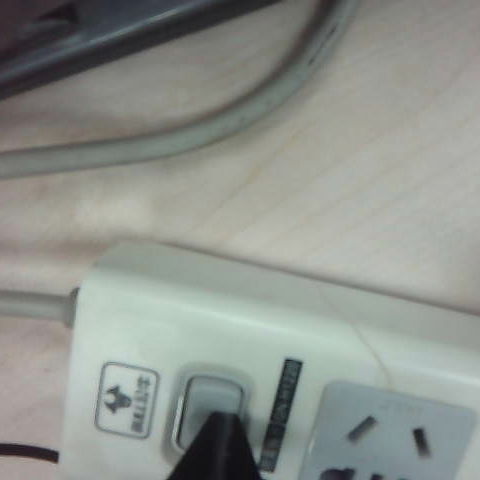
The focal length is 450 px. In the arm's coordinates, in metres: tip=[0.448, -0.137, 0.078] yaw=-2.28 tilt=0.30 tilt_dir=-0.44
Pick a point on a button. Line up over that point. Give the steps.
Button: at (207, 412)
Where the gripper would land: (246, 346)
Error right in the picture ≈ -0.003 m
Error up in the picture ≈ 0.002 m
Picture right, in the arm's axes = (cos(yaw), sin(yaw)) = (cos(-2.28), sin(-2.28)) = (-0.651, -0.759)
Picture up, in the arm's axes = (-sin(yaw), cos(yaw)) = (0.759, -0.651)
Move = error right × picture right + error up × picture up = -0.003 × (-0.651, -0.759) + 0.002 × (0.759, -0.651) = (0.003, 0.001) m
Target = tip + move = (0.448, -0.137) + (0.003, 0.001) = (0.451, -0.136) m
Distance to move = √(0.003² + 0.001²) = 0.003 m
Already lined up (within 0.02 m)? 0.003 < 0.02, so yes
